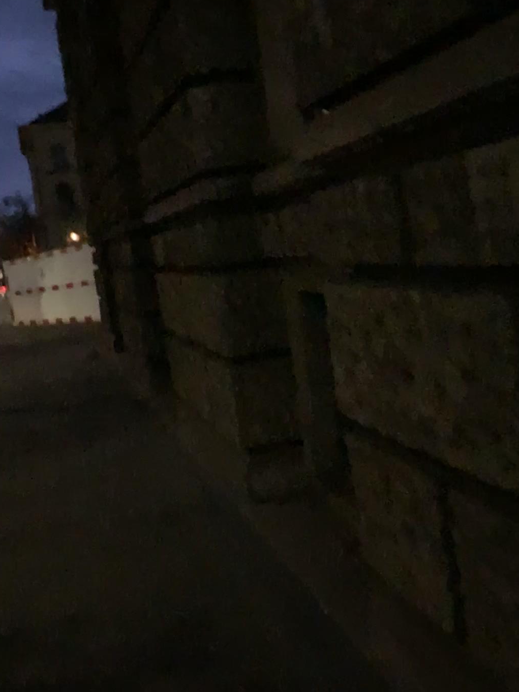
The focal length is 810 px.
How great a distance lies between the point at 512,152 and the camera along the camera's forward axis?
1570mm

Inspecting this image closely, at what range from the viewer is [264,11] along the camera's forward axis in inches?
167

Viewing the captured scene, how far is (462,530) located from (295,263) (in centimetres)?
210

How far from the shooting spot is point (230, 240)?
175 inches

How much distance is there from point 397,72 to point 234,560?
8.27 ft

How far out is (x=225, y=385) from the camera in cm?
452

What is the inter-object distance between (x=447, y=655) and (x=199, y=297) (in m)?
2.89

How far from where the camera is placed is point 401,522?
8.03 ft

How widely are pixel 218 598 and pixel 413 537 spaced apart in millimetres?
1321

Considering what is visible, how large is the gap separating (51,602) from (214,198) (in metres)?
2.21

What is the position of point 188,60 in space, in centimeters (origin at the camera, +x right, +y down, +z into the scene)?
(-38, -150, 420)

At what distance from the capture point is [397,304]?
7.32ft

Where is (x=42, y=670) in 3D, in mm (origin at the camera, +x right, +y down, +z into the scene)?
(-799, 1195, 3077)

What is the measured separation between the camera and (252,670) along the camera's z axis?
2.85m

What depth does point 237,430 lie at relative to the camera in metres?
4.48

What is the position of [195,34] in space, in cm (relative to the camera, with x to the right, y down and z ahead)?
(-33, -164, 417)

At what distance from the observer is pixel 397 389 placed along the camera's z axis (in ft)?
7.60
